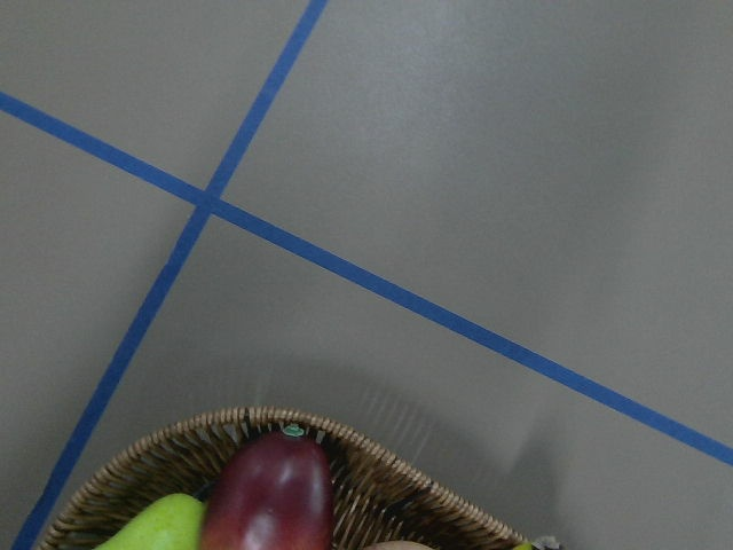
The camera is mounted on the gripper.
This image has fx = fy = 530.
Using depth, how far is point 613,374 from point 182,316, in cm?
They're about 26.7 centimetres apart.
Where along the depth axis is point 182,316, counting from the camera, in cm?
Roughly 31.5 centimetres from the viewpoint.
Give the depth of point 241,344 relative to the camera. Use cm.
Approximately 31.7 centimetres.
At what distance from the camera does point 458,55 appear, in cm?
Estimated at 33.9 centimetres.
